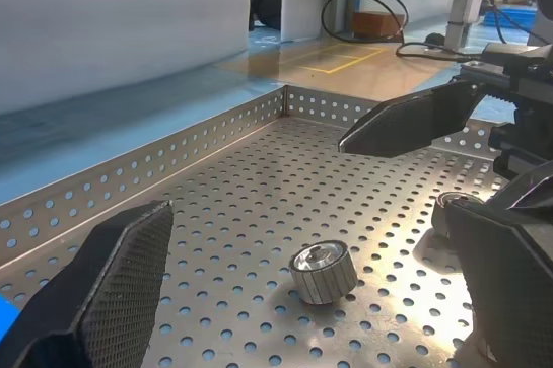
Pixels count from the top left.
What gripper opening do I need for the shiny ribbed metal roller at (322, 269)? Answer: 3.3 cm or so.
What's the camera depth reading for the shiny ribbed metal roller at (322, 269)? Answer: Approximately 20.9 cm.
